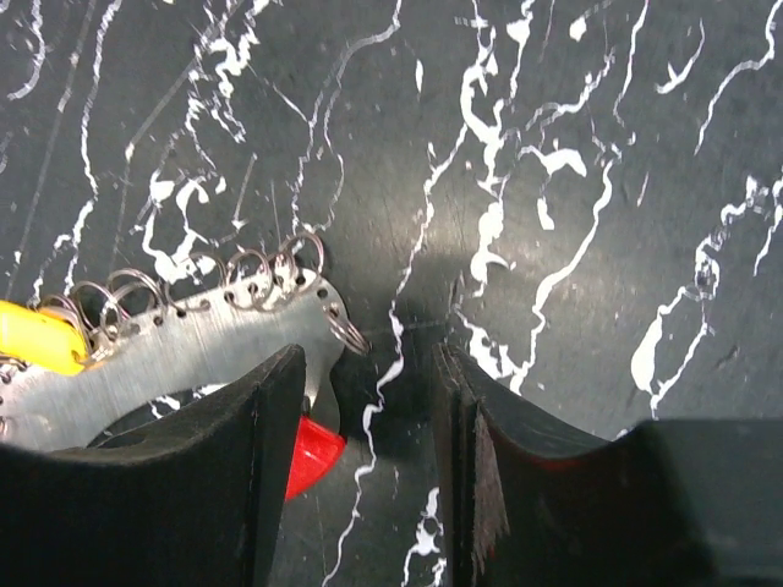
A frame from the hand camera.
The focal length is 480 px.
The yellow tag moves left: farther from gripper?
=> Yes
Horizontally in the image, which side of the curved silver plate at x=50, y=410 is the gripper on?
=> Right
